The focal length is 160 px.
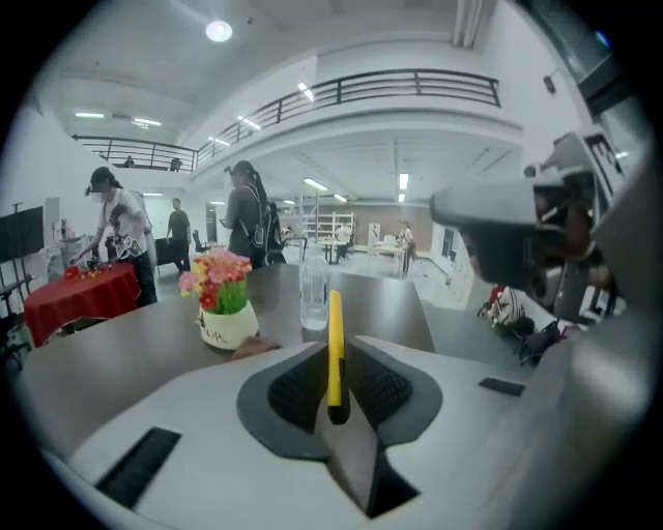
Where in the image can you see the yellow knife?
(334, 341)

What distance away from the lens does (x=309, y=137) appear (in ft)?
6.622

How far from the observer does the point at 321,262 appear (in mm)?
339

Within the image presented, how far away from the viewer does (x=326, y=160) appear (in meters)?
3.228

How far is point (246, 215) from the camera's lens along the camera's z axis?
115.1cm

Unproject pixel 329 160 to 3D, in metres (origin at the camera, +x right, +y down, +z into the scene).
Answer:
(-0.101, -2.341, 3.221)

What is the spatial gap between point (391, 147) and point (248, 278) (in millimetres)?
2891

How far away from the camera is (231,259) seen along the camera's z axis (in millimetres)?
262

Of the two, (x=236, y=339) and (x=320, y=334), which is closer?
(x=236, y=339)

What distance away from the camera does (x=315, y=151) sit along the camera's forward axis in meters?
2.816

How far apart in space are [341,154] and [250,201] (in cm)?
264.6

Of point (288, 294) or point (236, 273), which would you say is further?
point (288, 294)

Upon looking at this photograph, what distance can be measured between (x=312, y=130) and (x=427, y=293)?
11.722ft

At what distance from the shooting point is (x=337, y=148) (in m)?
2.678

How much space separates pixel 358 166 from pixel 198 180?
15.007ft

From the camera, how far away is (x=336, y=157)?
10.015 feet

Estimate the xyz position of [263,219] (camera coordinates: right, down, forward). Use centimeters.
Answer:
(-59.3, -36.1, 122.6)

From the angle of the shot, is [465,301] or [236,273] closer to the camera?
[236,273]
